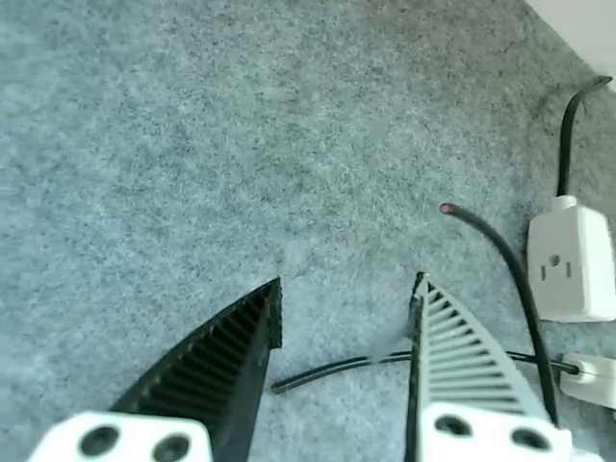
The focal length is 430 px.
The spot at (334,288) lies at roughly 16 centimeters from the camera.
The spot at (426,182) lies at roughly 19 centimeters from the camera.
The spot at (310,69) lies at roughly 18 centimeters from the camera.
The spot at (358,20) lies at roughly 20 centimeters from the camera.
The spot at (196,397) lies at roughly 8 centimeters from the camera.
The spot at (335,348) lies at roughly 16 centimeters from the camera.
